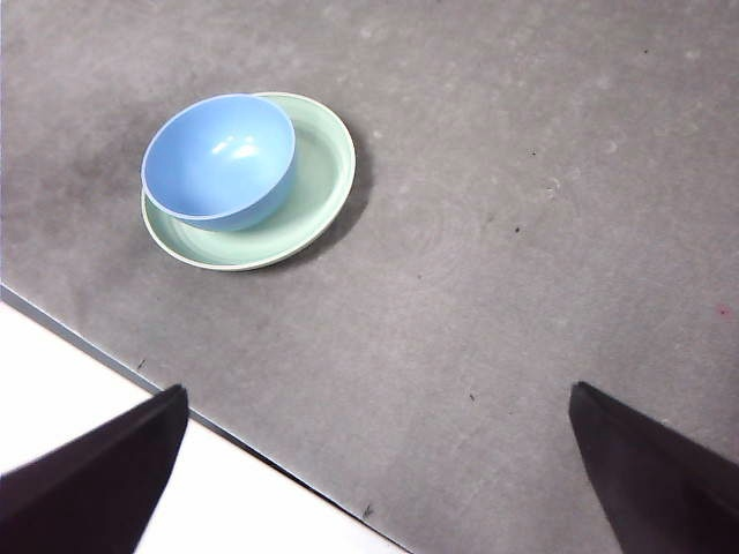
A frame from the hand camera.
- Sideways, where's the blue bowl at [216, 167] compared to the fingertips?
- left 15.4 cm
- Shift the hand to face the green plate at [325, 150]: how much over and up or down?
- left 5.1 cm, then up 0.4 cm
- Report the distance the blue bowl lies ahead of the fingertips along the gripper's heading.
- 39.5 cm
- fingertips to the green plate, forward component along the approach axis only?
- 40.0 cm
